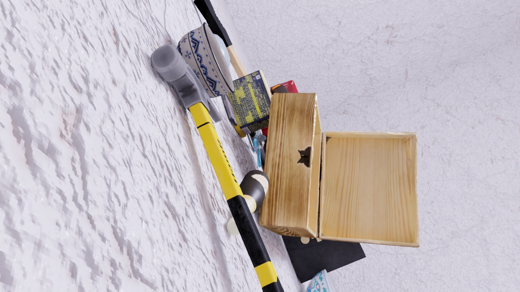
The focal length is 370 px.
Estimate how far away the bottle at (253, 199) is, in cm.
55.9
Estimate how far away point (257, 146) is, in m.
0.96
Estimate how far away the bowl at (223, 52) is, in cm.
94.3
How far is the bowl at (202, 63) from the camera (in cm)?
58.4
